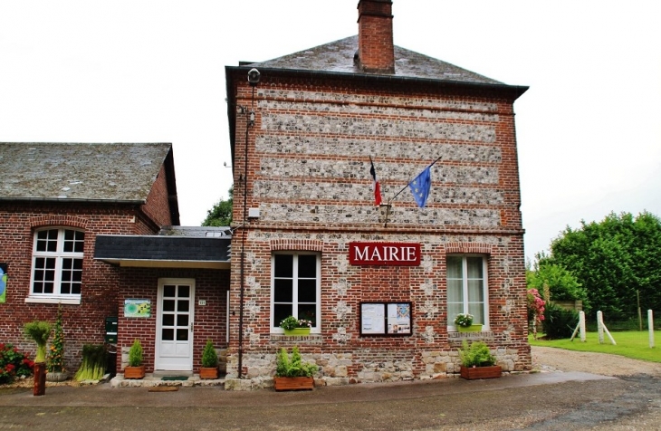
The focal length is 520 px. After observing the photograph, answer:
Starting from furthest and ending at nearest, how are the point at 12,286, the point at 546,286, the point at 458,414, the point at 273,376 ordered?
1. the point at 546,286
2. the point at 12,286
3. the point at 273,376
4. the point at 458,414

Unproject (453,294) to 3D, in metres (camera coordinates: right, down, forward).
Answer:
(2.86, 1.85, 12.19)

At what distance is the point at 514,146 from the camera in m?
12.8

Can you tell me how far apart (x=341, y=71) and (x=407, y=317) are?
581 cm

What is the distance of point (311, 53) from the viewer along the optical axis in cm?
1335

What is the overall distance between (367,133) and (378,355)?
199 inches

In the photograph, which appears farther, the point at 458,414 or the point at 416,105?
the point at 416,105

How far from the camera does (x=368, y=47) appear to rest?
42.1ft

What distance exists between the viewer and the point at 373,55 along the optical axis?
41.9 feet

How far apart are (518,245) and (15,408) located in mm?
10837

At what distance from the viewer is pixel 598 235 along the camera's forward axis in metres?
31.6

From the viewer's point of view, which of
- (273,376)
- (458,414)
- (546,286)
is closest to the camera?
(458,414)

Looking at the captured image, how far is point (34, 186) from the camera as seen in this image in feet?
45.8

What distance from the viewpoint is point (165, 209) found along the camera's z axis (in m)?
17.7

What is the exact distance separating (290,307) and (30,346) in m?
6.93

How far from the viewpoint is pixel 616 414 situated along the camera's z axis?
27.0ft

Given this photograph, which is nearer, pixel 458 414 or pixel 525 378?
pixel 458 414

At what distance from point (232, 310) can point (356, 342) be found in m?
2.79

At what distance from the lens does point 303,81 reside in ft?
39.8

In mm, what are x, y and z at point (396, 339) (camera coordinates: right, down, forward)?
(1459, 2747, 11609)

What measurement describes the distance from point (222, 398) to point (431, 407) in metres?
3.92

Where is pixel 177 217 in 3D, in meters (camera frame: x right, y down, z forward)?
(-5.83, 0.09, 19.84)

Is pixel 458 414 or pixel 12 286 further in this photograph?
pixel 12 286
